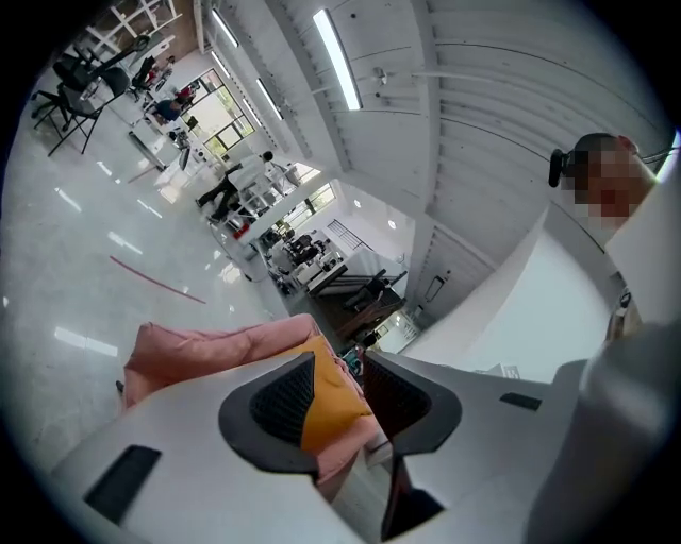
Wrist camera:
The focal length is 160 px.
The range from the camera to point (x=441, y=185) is 1.689 m.
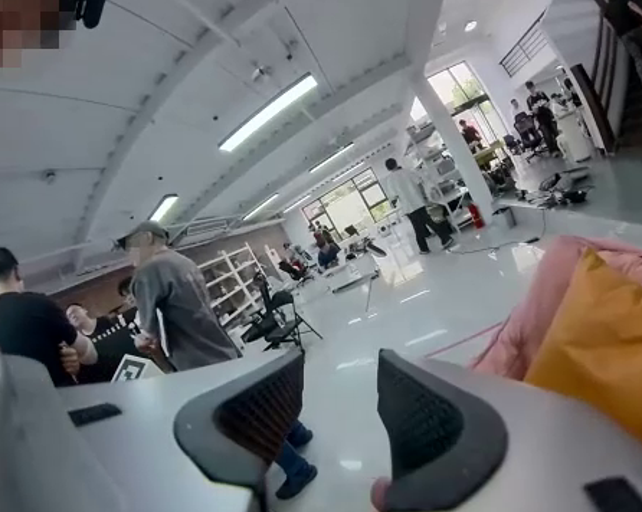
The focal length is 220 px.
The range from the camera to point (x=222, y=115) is 2.102 m.
